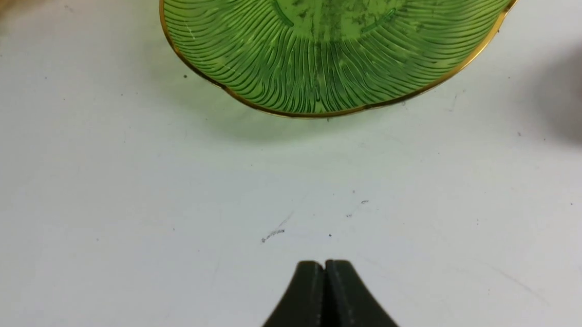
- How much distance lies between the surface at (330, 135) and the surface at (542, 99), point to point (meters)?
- 0.134 metres
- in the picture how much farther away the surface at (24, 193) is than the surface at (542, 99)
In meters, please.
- 0.076 metres
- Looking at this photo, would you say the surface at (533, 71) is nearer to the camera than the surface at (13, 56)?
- Yep
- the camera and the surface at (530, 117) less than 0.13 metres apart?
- Nope
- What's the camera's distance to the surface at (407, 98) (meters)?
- 0.273 metres
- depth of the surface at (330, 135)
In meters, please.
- 0.315 metres
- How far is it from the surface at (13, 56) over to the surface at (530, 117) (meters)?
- 0.400 metres
